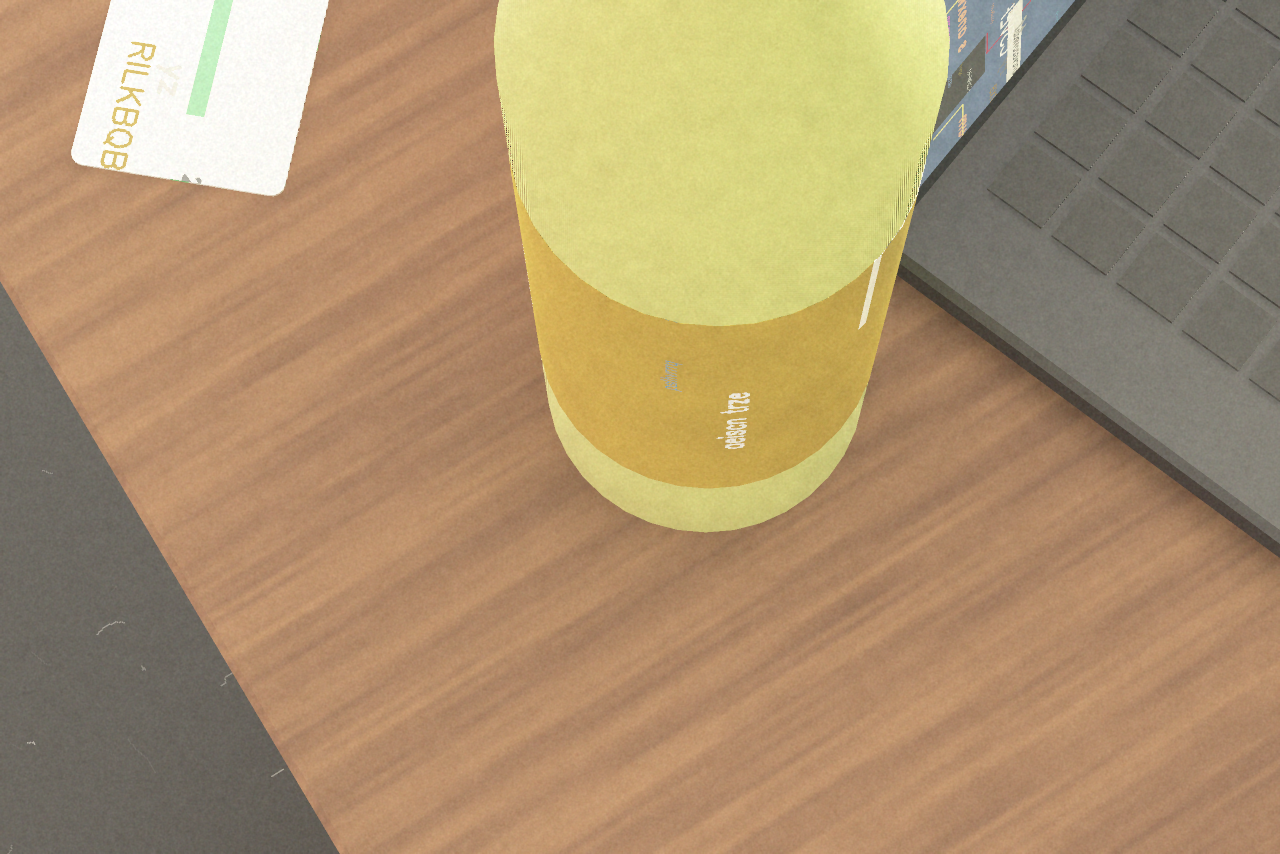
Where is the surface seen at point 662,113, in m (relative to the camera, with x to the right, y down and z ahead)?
(0.003, -0.048, 0.375)

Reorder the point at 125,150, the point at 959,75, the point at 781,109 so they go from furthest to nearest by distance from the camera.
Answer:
the point at 125,150, the point at 959,75, the point at 781,109

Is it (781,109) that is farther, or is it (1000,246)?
(1000,246)

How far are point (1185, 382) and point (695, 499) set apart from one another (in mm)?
120

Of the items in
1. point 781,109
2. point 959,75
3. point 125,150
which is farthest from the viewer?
point 125,150

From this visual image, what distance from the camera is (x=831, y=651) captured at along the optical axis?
56.6cm

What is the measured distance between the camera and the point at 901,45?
385 millimetres

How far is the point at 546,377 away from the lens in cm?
54.9

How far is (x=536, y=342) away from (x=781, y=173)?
0.211 m

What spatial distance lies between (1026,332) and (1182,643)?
0.265 ft

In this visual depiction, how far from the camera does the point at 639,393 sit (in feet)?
1.571

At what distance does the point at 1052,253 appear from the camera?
0.580m

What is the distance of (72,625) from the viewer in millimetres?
1442

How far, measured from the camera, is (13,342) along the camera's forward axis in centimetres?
149.3

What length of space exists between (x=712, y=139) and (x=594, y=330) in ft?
0.283

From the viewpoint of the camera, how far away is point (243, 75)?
0.608 m

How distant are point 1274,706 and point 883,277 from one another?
174 millimetres

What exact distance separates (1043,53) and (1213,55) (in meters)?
0.041

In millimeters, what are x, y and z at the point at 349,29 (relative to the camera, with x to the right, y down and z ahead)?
(-73, -100, 612)

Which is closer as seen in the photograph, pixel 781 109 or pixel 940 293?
pixel 781 109

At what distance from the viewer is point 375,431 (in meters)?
0.583

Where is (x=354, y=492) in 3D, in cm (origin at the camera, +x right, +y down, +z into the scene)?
(-6.8, 1.6, 57.8)
